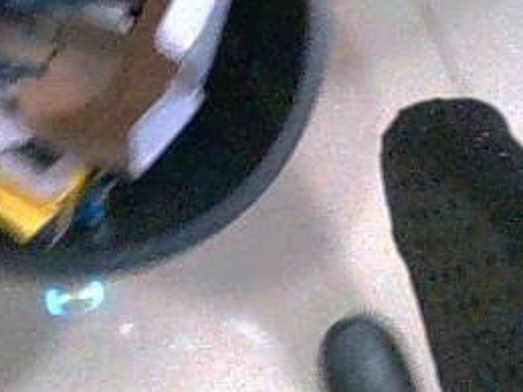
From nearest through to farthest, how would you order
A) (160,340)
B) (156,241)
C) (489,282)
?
(489,282)
(156,241)
(160,340)

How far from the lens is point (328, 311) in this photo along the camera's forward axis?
2.131 feet

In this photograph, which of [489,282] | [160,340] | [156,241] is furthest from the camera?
[160,340]

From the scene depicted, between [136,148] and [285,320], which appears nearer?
[136,148]

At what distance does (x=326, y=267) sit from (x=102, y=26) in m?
0.251

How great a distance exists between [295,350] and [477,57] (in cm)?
28.2

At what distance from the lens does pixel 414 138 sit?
10.0 centimetres

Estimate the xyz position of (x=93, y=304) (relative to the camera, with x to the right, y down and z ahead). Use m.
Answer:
(-0.121, 0.078, 0.596)

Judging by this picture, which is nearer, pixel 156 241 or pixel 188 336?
pixel 156 241

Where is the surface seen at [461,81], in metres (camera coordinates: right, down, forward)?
(0.161, -0.095, 0.698)

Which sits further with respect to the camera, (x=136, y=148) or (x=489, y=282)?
(x=136, y=148)

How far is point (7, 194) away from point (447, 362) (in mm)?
356

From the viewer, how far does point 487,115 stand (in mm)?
96

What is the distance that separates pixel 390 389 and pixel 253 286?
0.387 feet

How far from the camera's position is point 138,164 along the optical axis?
0.398 metres

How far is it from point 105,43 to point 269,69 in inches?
6.50

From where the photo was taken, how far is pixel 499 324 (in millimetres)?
80

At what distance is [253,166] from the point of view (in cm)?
39.9

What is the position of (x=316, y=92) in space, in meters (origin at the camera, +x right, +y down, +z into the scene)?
(0.025, -0.050, 0.399)

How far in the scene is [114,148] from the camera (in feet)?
1.375

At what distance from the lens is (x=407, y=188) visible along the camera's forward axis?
0.103m

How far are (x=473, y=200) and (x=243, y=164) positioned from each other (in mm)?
328

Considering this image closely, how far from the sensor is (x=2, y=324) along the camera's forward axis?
0.575m
